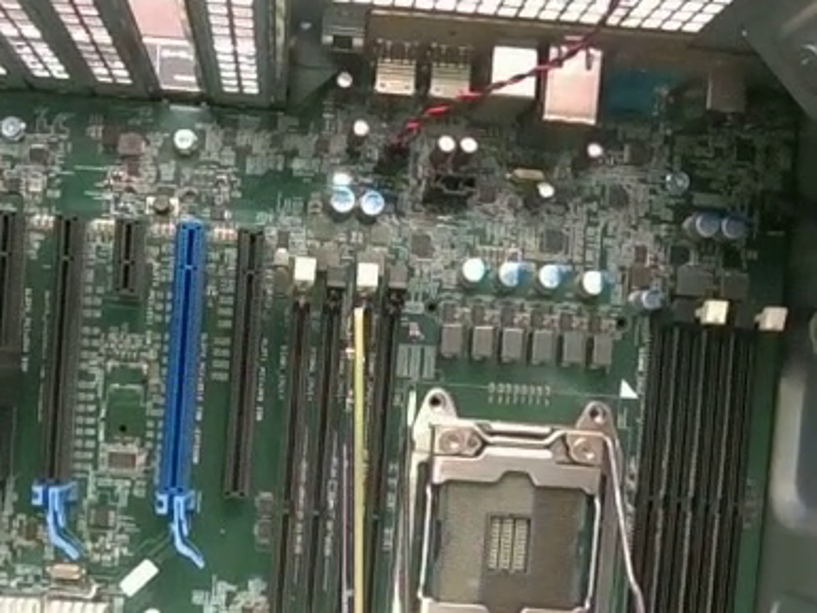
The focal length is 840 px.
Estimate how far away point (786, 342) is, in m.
0.293
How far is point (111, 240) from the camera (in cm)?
28.5
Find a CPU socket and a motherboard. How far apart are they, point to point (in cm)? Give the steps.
CPU socket: pixel (510, 529), depth ≈ 28.9 cm
Motherboard: pixel (429, 384), depth ≈ 28.9 cm
Offset across the image ≈ 5.7 cm
Depth offset = 28.9 - 28.9 = 0.0 cm
Straight-line distance = √(offset across the image² + depth offset²) = √(5.7² + 0.0²) = 5.7 cm
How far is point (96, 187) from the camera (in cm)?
28.5
